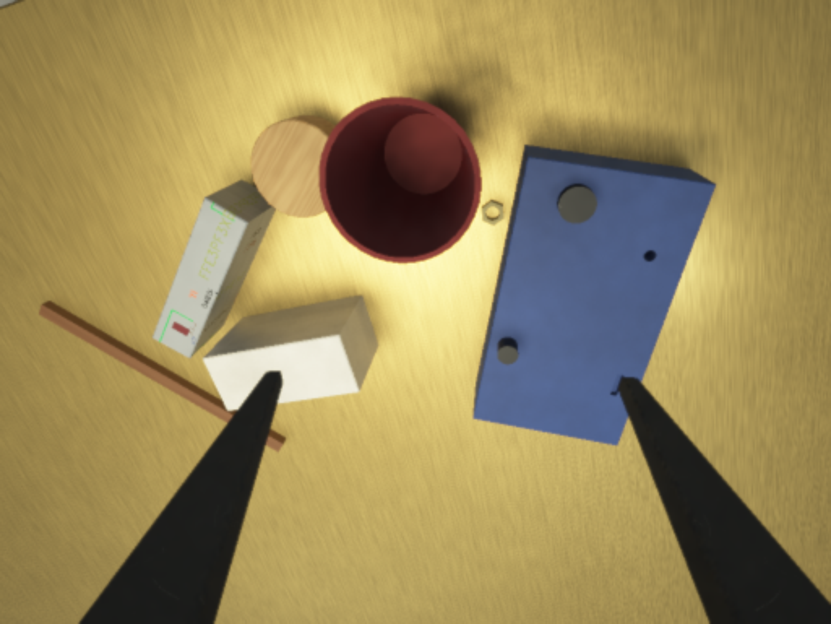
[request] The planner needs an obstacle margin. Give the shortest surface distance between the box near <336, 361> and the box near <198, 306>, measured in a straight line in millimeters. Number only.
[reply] 10
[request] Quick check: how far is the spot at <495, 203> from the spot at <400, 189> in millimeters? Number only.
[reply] 57
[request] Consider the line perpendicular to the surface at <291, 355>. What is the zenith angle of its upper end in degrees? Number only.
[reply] 0
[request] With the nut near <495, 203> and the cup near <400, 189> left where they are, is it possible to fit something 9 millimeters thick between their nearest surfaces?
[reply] yes
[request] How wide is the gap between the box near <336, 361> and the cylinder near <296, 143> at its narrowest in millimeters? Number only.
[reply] 63
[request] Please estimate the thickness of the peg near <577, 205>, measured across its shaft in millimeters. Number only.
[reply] 19
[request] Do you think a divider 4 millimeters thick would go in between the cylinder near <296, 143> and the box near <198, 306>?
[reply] yes
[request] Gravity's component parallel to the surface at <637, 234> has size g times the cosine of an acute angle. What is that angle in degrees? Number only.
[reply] 90
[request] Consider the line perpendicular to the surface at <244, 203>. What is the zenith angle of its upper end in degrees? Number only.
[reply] 90
